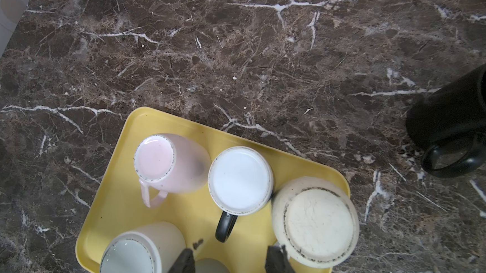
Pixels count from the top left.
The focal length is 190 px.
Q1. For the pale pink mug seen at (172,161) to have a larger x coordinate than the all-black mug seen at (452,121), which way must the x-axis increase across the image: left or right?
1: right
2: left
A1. 2

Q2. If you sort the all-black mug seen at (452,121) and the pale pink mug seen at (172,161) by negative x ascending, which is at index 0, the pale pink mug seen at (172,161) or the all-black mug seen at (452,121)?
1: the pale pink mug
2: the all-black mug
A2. 2

